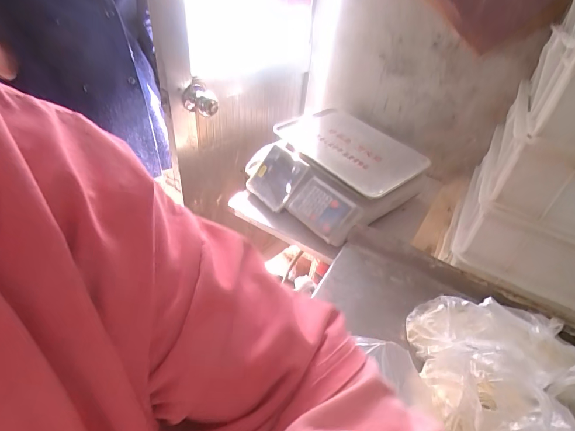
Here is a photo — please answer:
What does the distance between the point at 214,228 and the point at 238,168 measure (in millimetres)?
856

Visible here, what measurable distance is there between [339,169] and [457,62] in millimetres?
380

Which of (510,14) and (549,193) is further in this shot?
(510,14)

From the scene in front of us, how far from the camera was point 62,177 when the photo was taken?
14.8cm

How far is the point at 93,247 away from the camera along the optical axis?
0.492 ft

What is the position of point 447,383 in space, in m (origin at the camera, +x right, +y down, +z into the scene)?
(0.211, 0.220, 0.482)

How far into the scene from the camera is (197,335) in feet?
0.570

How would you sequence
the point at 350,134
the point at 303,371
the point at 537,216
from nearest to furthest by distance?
the point at 303,371 → the point at 537,216 → the point at 350,134

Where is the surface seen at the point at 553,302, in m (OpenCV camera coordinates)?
(0.449, 0.148, 0.622)

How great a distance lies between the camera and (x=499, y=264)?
2.148 feet

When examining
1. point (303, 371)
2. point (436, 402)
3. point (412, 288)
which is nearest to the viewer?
point (303, 371)

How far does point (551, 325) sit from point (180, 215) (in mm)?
600

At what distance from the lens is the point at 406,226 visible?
3.072 ft

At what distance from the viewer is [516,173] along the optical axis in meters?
0.543

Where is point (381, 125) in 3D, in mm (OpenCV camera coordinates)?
(259, -249, 1015)

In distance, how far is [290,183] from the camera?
2.679ft

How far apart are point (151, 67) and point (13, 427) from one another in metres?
1.063

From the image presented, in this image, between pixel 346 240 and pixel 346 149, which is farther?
pixel 346 149

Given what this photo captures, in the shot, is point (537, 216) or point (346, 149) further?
point (346, 149)

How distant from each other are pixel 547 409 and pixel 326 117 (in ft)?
2.481

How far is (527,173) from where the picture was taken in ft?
1.744

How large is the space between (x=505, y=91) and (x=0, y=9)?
1148 mm

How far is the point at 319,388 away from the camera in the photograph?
0.625 feet
